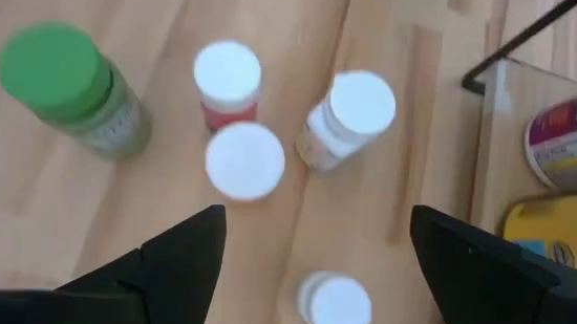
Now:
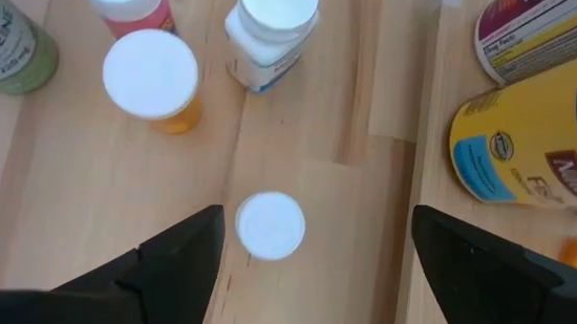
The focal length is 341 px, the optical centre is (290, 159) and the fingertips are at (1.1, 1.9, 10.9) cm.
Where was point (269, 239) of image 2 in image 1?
out of view
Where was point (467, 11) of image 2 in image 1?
[516, 116]
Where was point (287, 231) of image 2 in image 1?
[357, 316]
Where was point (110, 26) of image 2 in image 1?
[211, 115]
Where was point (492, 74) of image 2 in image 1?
[542, 177]
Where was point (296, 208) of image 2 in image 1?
[363, 293]
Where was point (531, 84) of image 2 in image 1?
out of view
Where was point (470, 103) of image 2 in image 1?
[524, 204]
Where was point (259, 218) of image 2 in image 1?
[331, 302]
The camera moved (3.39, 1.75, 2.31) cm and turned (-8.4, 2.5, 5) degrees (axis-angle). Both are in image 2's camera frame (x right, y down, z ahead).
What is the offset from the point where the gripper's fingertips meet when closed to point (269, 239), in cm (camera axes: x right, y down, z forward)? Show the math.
In image 1: out of view, so can't triangulate
Depth ≈ 16.5 cm
Right of the camera = (x - centre x) × depth / focal length = (269 - 290) × 16.5 / 341 = -1.0 cm
Down from the camera = (y - centre y) × depth / focal length = (239 - 159) × 16.5 / 341 = 3.9 cm
Offset = (right, down, depth) - fingertips = (-1.0, 3.9, 16.5) - (1.1, 1.9, 10.9) = (-2.1, 2.0, 5.6) cm
If I closed now, would that point be between the fingertips? no
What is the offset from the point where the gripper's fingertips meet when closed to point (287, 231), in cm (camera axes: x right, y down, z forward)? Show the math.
In image 1: (357, 316)
Lens distortion: small
With the camera's turn undone = (357, 316) rotated by (8.4, -2.5, -5) degrees = (349, 253)
Disparity in x = 349 - 287 = 62 px
Pixels from centre = 349 - 290 = 59 px
Depth = (focal length × move right - pixels from centre × move ahead) / disparity = (341 × 3.39 - 59 × 2.31) / 62 = (1155.99 - 136.29) / 62 = 1019.7 / 62 = 16.4 cm
Right of the camera = (x - centre x) × depth / focal length = (287 - 290) × 16.4 / 341 = -0.1 cm
Down from the camera = (y - centre y) × depth / focal length = (231 - 159) × 16.4 / 341 = 3.5 cm
Offset = (right, down, depth) - fingertips = (-0.1, 3.5, 16.4) - (1.1, 1.9, 10.9) = (-1.2, 1.6, 5.5) cm
If I closed now, would that point be between the fingertips? no
